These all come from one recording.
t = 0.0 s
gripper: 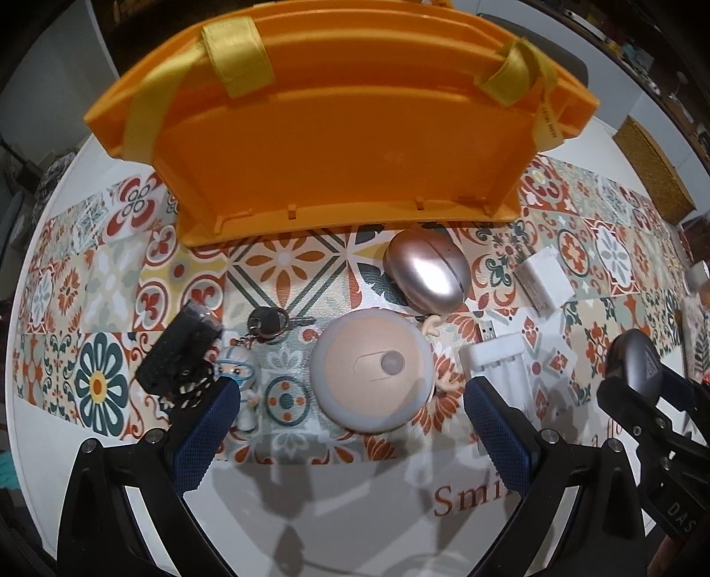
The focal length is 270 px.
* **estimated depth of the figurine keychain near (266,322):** 17.1 cm
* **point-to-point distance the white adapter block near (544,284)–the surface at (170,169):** 25.9 cm
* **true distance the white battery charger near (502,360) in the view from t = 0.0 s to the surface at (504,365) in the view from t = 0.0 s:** 0.4 cm
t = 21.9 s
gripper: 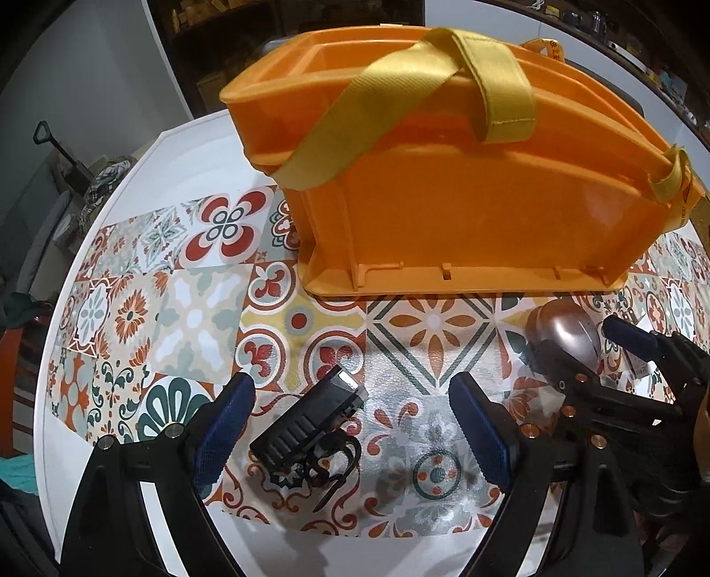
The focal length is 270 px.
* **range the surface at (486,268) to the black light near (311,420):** 14.8 cm
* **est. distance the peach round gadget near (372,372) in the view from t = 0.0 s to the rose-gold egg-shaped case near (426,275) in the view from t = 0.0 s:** 6.8 cm
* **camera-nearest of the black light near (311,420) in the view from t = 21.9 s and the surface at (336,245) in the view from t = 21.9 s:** The black light near (311,420) in the view from t = 21.9 s
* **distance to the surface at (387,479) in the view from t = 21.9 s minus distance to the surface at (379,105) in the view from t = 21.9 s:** 7.2 cm
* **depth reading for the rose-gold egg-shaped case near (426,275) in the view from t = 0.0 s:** 16.3 cm
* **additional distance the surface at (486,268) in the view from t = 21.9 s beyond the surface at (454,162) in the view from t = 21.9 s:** 8.5 cm
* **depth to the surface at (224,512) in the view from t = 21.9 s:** 12.8 cm
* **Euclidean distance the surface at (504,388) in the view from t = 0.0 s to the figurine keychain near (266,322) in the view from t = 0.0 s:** 16.7 cm
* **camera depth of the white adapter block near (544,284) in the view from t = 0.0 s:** 16.9 cm
